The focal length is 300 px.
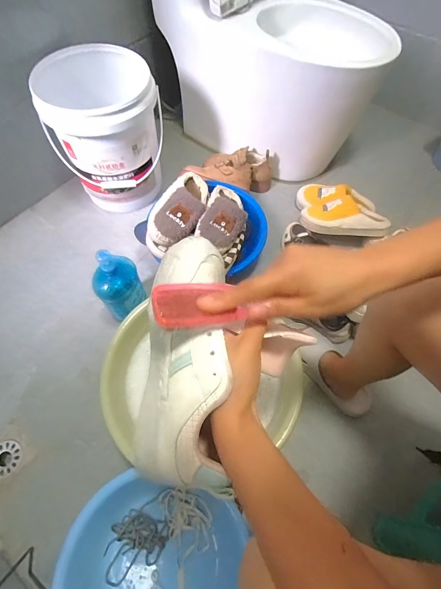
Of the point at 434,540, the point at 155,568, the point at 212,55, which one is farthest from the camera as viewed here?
the point at 212,55

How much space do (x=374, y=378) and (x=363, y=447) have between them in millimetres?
226

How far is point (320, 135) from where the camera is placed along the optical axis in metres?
0.966

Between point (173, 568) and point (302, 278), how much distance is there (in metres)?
0.656

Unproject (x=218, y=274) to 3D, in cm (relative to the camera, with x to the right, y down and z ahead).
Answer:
(-0.2, -2.2, 32.4)

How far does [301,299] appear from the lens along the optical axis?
265 mm

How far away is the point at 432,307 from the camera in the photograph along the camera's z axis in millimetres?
357

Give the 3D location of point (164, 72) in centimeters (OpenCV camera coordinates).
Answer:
(-19.1, -76.0, 104.2)

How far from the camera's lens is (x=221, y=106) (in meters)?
0.990

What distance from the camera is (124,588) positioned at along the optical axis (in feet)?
1.868

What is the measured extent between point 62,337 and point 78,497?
14.58 inches

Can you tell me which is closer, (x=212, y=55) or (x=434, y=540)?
(x=434, y=540)

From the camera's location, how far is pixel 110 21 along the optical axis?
112.6cm

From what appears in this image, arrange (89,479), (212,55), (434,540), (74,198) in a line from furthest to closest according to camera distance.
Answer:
1. (74,198)
2. (212,55)
3. (89,479)
4. (434,540)

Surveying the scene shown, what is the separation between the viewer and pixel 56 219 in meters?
0.969

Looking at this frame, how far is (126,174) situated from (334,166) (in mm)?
715

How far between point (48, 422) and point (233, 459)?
647 mm

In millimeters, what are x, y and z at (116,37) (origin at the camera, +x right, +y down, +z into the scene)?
(-406, -1004, 1191)

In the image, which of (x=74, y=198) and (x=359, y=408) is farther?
(x=74, y=198)

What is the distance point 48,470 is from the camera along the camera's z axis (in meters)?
0.674

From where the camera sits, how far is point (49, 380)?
754 mm

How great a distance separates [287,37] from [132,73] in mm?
525
